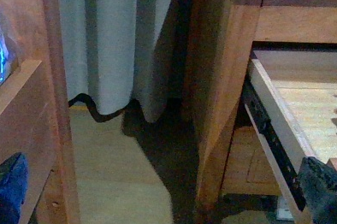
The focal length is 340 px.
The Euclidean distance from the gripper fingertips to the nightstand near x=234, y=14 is 14.1 in.
